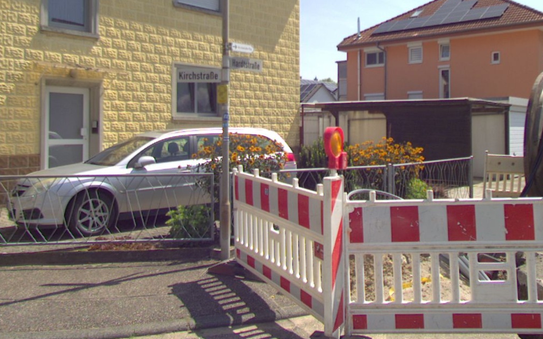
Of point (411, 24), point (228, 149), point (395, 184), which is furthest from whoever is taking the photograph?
point (411, 24)

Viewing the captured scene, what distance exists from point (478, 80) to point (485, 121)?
13.6 meters

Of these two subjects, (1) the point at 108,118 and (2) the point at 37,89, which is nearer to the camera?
(2) the point at 37,89

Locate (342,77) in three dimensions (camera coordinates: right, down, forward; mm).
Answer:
(5164, -6503, 38797)

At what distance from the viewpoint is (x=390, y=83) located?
107ft

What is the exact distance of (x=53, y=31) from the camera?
11.3 metres

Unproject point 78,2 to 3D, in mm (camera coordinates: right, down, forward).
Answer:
(-4786, -4041, 13272)

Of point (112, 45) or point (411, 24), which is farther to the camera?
point (411, 24)

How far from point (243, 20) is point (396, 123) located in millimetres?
5328

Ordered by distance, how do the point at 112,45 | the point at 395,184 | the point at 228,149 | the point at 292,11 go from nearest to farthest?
the point at 228,149
the point at 395,184
the point at 112,45
the point at 292,11

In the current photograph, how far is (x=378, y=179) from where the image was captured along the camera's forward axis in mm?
9116

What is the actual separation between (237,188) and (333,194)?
2.32 metres

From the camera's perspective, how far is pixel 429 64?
30843mm

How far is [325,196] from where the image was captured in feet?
25.0

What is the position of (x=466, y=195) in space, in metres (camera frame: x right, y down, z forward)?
(4.41, 0.56, 12.19)

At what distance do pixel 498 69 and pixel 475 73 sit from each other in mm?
1252

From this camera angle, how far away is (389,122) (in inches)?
616

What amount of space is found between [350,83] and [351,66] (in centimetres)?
108

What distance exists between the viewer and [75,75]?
38.7 feet

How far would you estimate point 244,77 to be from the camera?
617 inches

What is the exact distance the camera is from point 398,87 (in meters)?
32.3

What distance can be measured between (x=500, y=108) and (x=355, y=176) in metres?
10.5

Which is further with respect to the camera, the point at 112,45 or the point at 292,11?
the point at 292,11
